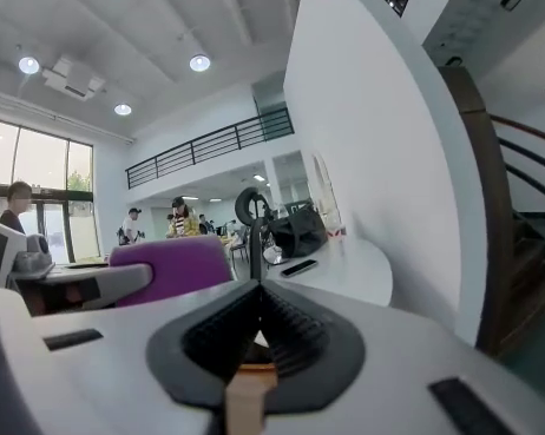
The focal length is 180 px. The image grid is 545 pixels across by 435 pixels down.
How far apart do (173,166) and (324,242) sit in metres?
5.24

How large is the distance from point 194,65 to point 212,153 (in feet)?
7.76

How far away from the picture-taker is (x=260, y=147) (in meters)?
4.28

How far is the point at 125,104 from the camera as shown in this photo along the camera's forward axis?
3.58m

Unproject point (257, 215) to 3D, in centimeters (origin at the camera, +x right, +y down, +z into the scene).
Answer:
(-6.3, -0.9, 76.7)

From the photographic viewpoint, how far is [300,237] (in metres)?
0.92

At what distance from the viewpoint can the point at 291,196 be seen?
18.411 ft

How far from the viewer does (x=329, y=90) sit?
0.92m

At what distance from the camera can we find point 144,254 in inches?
6.18

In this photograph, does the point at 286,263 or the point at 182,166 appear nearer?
the point at 286,263

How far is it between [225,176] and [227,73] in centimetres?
318.5

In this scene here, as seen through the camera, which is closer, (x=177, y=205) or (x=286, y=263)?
(x=286, y=263)

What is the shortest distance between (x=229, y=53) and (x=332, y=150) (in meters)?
5.29

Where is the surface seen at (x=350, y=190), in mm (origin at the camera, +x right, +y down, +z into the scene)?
(523, -171, 1132)

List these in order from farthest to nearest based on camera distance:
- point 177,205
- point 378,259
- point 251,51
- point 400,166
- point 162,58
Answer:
point 251,51, point 162,58, point 177,205, point 378,259, point 400,166

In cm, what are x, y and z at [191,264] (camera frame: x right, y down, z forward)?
(-8.6, 5.3, 18.2)

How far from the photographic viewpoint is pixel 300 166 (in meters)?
5.22

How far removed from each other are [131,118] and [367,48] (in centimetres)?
775.5

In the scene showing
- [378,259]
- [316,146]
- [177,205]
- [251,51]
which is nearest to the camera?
[378,259]

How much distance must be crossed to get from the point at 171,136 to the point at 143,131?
1466 millimetres

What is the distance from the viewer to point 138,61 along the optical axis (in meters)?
2.99

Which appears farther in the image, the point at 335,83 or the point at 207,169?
the point at 207,169

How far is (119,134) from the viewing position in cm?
456.1
